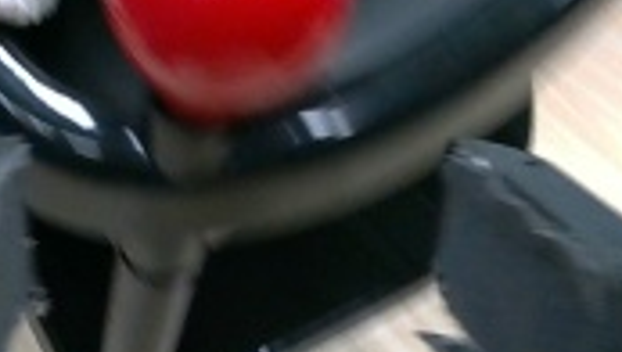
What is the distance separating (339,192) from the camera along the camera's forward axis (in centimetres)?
12.9

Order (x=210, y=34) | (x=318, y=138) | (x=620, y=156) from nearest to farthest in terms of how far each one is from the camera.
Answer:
(x=210, y=34) → (x=318, y=138) → (x=620, y=156)

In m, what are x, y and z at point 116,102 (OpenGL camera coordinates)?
(-0.031, 0.012, -0.122)

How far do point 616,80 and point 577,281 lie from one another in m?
0.30

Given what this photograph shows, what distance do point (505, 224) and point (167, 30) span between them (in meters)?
0.04

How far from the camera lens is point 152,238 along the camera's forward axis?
132mm

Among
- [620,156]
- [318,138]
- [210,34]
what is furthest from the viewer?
[620,156]

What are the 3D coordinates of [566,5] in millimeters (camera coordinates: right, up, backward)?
(39, 27, -131)

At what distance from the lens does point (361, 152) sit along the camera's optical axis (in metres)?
0.12

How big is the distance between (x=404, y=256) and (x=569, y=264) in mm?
176

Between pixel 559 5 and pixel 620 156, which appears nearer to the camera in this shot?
pixel 559 5

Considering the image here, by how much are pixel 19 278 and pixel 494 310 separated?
0.05 metres

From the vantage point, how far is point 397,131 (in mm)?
125

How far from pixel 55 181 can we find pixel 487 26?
7.3 centimetres

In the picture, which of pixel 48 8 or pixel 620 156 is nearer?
pixel 48 8

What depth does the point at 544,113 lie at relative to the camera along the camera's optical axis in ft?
1.07

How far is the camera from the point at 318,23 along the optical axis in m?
0.10

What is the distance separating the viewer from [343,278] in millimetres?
240

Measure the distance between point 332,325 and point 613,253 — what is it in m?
0.16

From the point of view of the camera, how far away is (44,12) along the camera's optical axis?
12.8 cm

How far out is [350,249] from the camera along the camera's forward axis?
0.811ft

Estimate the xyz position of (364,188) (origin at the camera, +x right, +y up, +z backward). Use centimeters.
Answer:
(0.8, -0.2, -13.2)
